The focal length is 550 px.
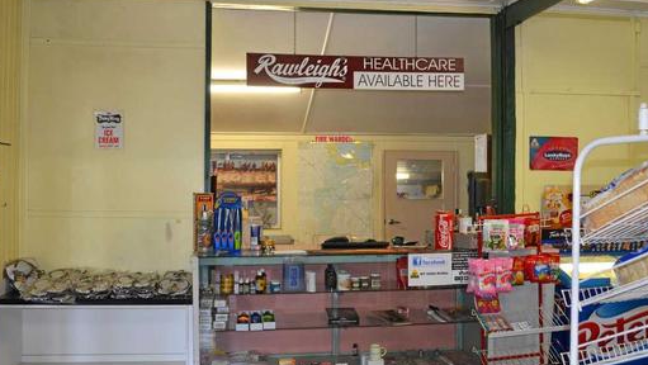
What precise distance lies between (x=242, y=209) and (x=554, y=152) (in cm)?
287

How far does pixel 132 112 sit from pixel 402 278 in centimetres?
259

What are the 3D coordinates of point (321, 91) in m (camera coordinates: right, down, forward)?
(-0.03, -1.10, 6.67)

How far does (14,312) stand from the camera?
4.29 meters

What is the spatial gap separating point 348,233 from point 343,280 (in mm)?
3475

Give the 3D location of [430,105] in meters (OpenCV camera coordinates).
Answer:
(1.37, -0.98, 7.06)

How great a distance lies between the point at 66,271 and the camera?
439cm

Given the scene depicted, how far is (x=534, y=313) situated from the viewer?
4.38 metres

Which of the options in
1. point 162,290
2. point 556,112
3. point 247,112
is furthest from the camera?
point 247,112

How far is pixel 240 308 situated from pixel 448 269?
65.0 inches

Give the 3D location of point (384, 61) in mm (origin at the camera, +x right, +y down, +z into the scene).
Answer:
(490, -976, 4426)

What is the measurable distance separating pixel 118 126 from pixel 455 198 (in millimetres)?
5086

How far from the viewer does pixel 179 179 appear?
461 centimetres

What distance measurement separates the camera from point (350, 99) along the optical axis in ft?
22.6

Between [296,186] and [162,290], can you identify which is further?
[296,186]

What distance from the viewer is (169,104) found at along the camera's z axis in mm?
4595

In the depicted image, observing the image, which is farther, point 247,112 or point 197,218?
point 247,112

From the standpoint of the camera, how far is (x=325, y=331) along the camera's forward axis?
438 cm

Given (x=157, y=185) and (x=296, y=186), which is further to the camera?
(x=296, y=186)

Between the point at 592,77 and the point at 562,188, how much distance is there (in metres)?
1.08

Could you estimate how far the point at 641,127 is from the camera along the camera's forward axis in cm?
167

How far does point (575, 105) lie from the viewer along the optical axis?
510 centimetres

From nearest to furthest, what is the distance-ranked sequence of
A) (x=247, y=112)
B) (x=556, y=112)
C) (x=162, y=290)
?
(x=162, y=290) → (x=556, y=112) → (x=247, y=112)
